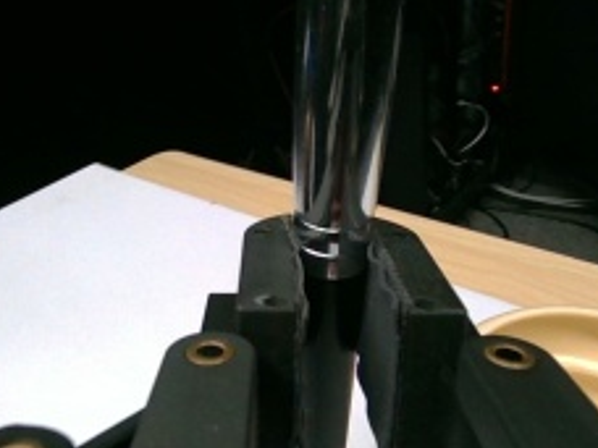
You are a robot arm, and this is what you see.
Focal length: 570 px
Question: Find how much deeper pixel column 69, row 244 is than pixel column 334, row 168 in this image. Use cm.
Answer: 41.3 cm

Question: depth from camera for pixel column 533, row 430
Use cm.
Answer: 5.5 cm

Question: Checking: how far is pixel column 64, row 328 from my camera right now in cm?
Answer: 39.4 cm

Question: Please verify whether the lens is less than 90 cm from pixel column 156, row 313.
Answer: Yes

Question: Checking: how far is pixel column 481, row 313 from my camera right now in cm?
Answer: 35.8 cm

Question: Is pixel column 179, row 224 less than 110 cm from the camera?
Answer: Yes

